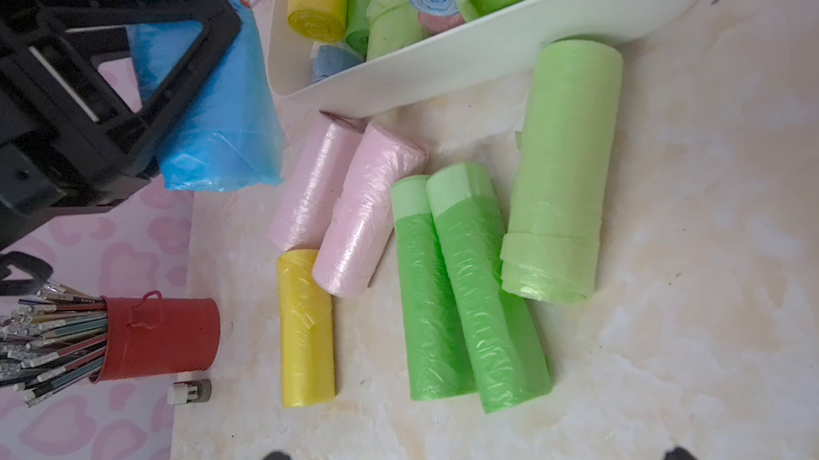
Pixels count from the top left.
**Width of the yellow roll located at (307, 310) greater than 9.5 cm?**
No.

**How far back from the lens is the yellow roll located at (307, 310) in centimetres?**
37.3 cm.

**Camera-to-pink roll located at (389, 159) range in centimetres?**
31.9 cm.

